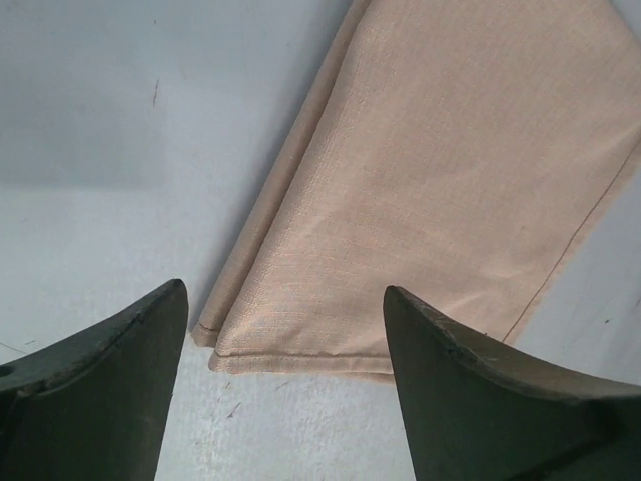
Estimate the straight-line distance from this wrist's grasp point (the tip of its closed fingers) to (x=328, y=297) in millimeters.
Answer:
91

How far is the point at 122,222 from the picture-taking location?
16.5cm

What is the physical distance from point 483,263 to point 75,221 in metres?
0.24

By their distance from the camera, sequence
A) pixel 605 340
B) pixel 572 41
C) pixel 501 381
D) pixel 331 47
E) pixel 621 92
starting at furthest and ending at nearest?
pixel 605 340 → pixel 621 92 → pixel 572 41 → pixel 331 47 → pixel 501 381

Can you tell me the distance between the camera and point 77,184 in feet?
0.49

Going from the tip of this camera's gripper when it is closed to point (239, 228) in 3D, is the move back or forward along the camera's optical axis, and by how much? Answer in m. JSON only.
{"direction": "forward", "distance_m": 0.044}

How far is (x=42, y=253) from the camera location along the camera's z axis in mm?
154

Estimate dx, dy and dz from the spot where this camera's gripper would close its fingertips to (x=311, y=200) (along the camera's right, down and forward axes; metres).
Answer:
(0.009, -0.037, 0.056)

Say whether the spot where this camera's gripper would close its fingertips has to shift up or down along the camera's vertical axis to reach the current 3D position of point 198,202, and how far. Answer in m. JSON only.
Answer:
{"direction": "up", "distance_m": 0.034}

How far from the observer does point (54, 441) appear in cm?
6.4

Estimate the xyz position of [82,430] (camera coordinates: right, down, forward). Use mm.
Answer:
(-42, 34, 73)

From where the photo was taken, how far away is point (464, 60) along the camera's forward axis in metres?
0.22

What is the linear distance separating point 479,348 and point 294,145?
0.12 metres

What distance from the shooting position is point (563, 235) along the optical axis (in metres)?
0.33

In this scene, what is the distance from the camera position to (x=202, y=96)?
0.16 meters

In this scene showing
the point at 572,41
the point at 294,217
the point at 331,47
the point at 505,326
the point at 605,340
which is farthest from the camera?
the point at 605,340

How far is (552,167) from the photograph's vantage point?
288 mm

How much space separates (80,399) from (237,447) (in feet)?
0.68

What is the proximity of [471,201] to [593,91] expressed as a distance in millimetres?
106

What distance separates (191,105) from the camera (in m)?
0.16

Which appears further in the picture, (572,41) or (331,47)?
(572,41)

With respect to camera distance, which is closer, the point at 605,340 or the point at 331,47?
the point at 331,47

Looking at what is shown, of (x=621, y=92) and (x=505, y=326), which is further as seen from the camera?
(x=505, y=326)

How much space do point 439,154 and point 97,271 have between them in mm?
176

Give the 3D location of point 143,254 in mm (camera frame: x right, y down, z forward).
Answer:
(-74, 6, 174)

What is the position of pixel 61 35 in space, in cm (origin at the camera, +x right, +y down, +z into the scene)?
(-8.3, -6.5, 13.0)

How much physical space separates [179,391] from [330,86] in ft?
0.54
